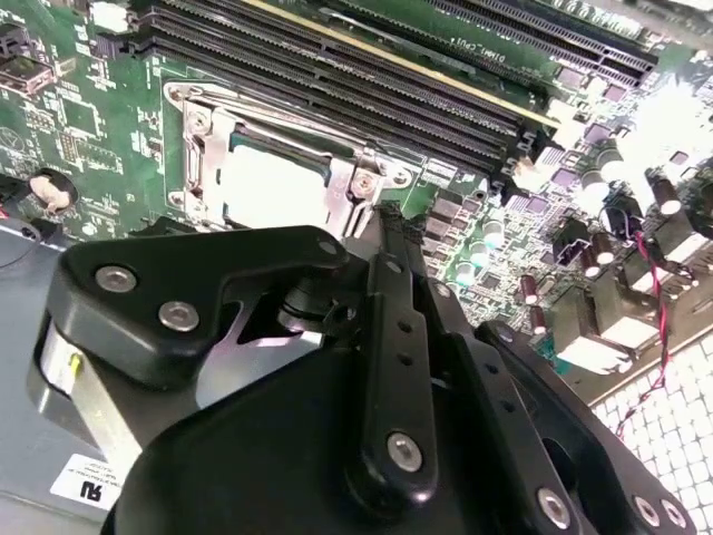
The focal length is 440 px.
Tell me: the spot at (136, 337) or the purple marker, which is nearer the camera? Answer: Not in view
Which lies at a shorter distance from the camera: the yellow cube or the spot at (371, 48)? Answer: Not in the image
